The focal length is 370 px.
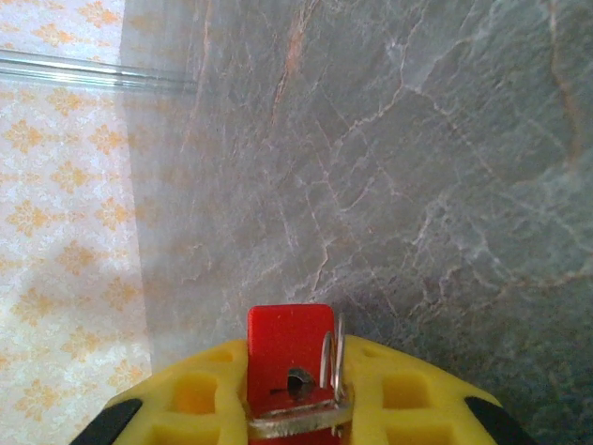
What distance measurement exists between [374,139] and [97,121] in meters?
0.71

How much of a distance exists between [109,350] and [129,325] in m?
0.05

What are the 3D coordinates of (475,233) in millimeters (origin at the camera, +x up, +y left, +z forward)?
(-2, -37, 76)

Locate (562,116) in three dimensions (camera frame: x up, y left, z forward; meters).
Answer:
(0.018, -0.045, 0.060)

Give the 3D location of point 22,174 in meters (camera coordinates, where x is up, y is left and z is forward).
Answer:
(0.080, 0.454, 0.605)

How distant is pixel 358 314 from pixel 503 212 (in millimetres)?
56

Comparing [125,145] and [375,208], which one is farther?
[125,145]

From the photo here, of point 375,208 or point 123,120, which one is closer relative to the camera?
point 375,208

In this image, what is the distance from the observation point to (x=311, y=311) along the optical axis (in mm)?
87

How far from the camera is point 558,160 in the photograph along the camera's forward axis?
0.201 feet

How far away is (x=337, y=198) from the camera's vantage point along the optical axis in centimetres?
11.7

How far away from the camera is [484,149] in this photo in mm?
73

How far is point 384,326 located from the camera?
0.10 metres

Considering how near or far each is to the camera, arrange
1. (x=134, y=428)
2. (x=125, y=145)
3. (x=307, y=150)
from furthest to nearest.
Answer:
(x=125, y=145), (x=307, y=150), (x=134, y=428)

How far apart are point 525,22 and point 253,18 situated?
0.412 ft

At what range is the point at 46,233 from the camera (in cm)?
60.6

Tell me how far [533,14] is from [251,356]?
0.09 metres

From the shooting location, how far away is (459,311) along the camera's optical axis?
0.08 m

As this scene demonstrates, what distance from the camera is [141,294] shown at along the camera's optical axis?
659mm

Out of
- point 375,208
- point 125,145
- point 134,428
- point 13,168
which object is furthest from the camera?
point 125,145

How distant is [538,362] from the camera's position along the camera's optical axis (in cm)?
6.7

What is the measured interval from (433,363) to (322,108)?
8.2cm

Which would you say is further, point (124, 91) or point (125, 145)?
point (125, 145)
